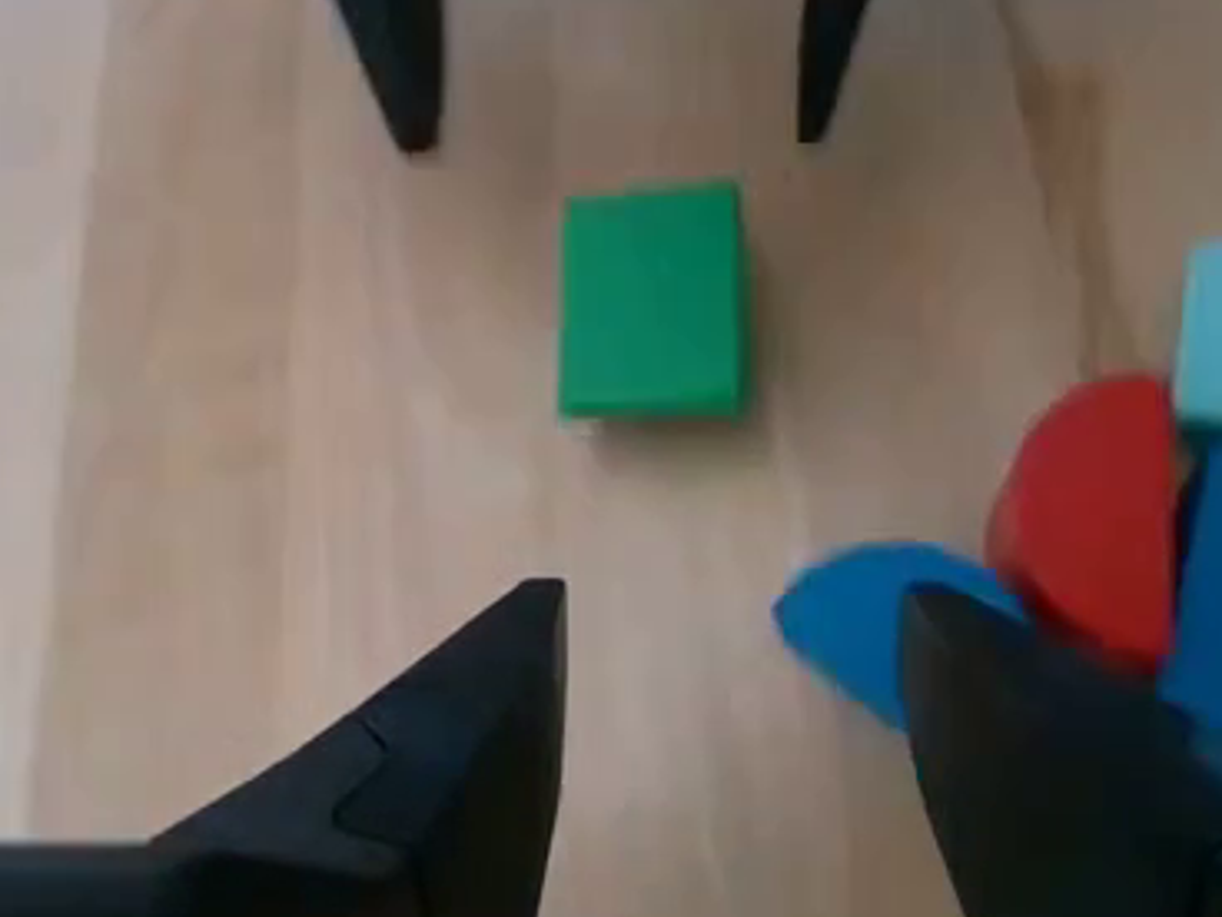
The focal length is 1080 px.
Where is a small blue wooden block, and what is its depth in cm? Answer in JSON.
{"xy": [835, 612], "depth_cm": 14.2}
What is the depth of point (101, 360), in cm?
21.3
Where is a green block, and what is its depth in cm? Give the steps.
Location: (649, 270)
Endpoints: (562, 300), (745, 300)
Apparent span = 745 − 562 = 183 px
Physical span ≈ 2.9 cm
Depth = focal length × physical span / apparent span = 1080 × 2.9 / 183 = 17.1 cm
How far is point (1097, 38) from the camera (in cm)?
19.3
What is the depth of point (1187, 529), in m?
0.145
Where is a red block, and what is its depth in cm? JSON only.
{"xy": [1077, 529], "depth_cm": 13.9}
